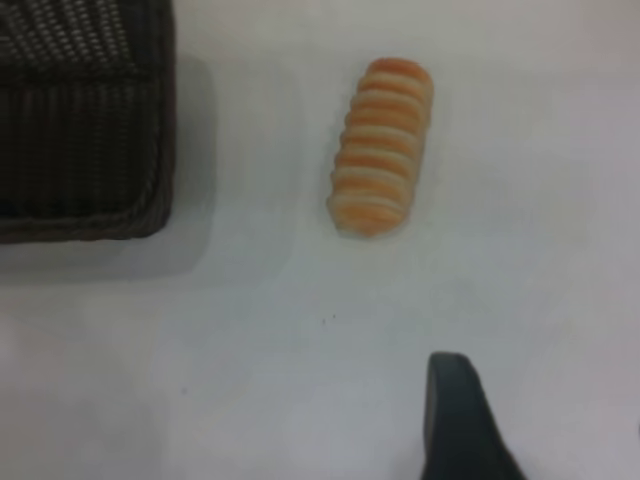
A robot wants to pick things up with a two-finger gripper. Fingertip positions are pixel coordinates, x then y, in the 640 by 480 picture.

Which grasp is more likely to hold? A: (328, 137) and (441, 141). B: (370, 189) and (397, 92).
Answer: A

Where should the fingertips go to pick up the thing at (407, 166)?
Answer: [[328, 141], [434, 161]]

